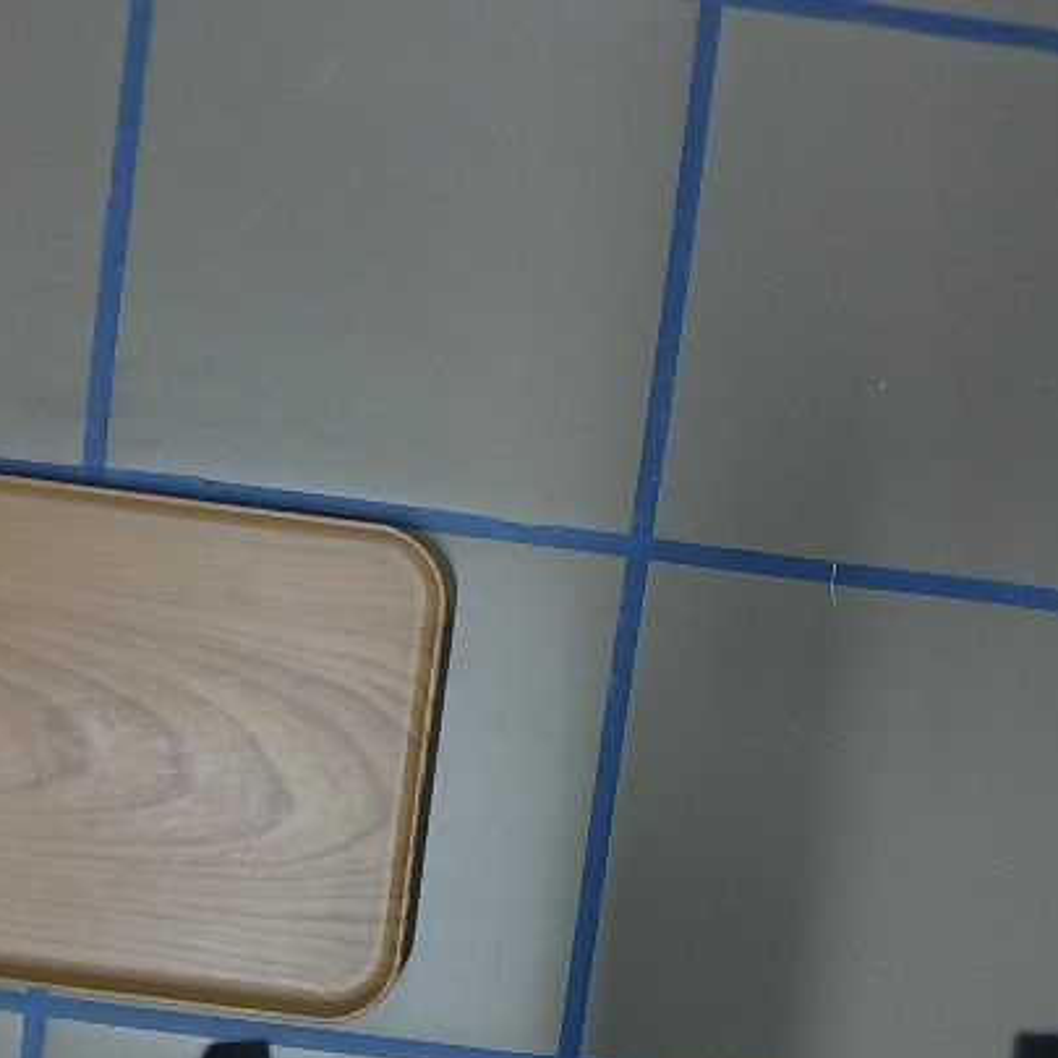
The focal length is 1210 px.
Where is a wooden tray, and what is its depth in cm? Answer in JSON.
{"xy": [64, 732], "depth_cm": 53.7}
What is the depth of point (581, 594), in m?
0.537
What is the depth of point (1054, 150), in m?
0.527
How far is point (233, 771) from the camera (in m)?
0.539
